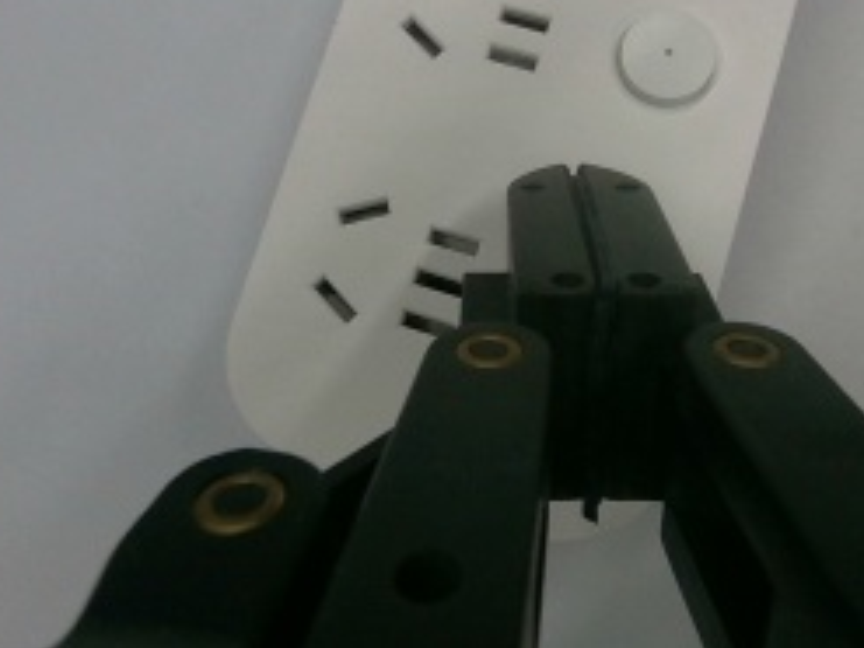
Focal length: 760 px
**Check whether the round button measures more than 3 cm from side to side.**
no

